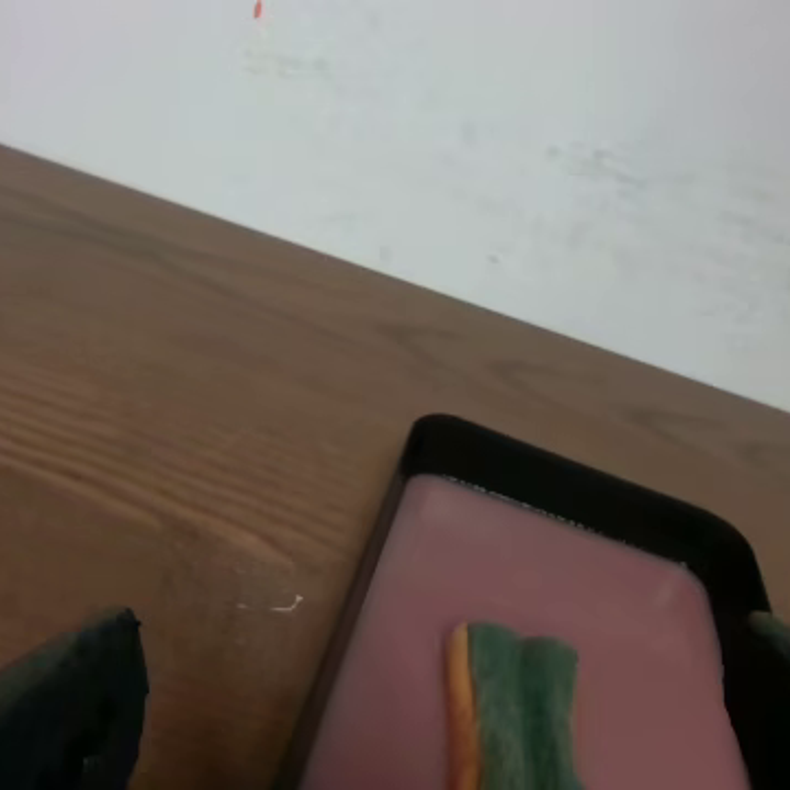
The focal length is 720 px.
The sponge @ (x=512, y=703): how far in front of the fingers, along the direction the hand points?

It's 117 millimetres.

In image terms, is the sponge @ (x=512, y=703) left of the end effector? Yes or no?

no

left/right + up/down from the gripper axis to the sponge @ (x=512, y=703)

It's 28 millimetres to the right and 147 millimetres down in the gripper's frame.

